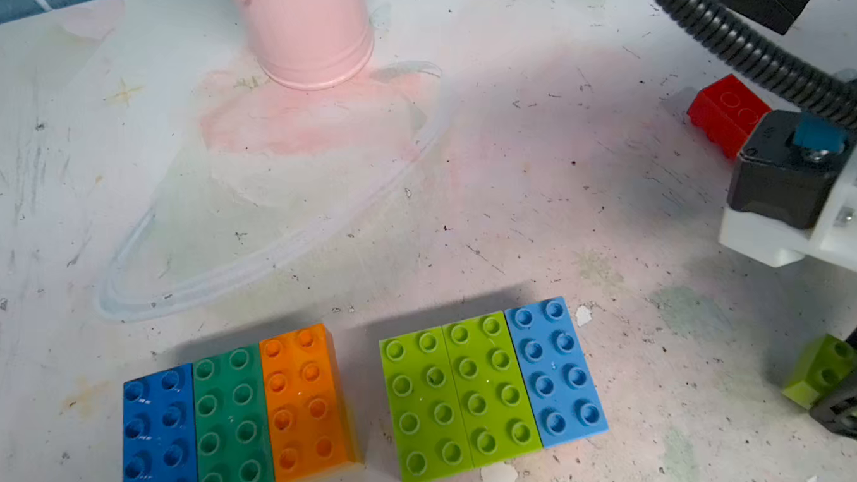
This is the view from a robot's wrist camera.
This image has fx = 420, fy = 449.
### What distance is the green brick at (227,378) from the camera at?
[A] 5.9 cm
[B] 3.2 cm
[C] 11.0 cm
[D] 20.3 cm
[D] 20.3 cm

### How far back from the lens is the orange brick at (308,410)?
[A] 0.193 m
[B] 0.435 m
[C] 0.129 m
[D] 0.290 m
[A] 0.193 m

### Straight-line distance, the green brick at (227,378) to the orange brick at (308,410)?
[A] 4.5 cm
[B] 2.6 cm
[A] 4.5 cm

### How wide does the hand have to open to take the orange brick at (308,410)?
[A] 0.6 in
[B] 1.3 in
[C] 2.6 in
[B] 1.3 in

